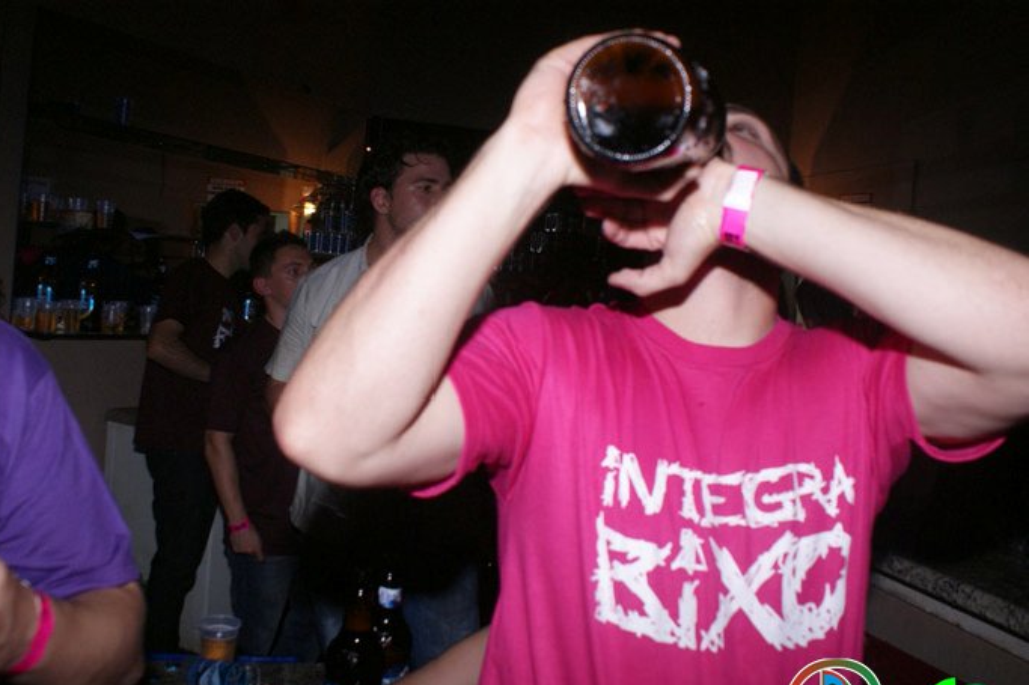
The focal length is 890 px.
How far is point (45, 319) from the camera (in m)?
2.892
